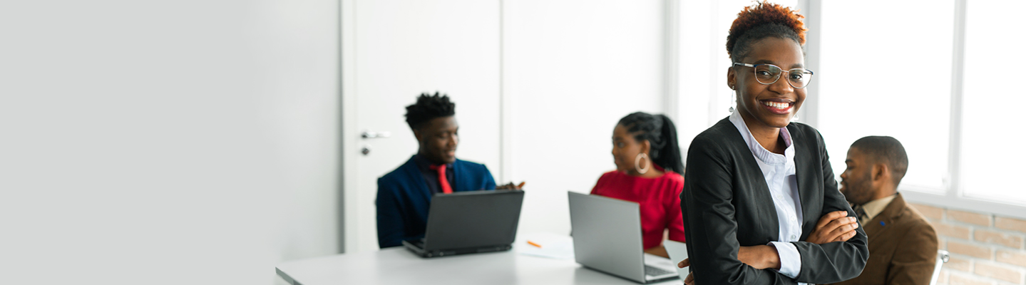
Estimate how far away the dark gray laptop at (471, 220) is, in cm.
199.1
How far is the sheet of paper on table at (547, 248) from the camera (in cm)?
214.6
